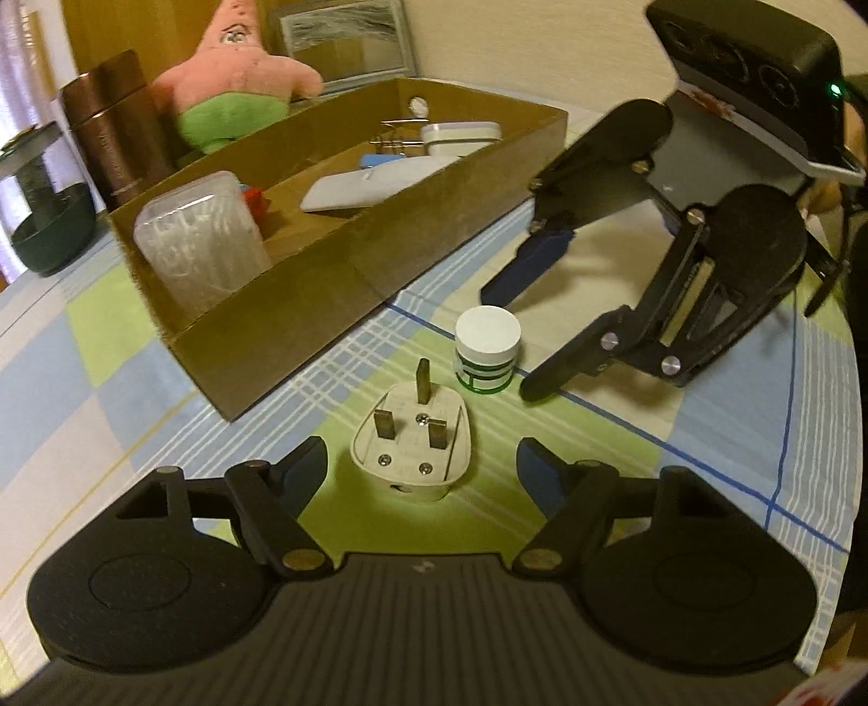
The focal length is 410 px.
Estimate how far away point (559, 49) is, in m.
0.432
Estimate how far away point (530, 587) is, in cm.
5.3
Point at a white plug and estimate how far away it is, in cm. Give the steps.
Location: (411, 442)
Edges: (376, 483), (461, 398)
Size in pixels = √((461 - 376)² + (483 - 398)²) = 120 px
Real size ≈ 5.1 cm
Distance = focal length × real size / size in pixels = 410 × 5.1 / 120 = 17.4 cm
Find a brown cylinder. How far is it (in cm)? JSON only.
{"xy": [125, 118], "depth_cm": 29.9}
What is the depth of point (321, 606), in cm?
4.9
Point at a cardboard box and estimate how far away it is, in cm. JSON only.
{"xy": [339, 265], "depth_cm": 19.1}
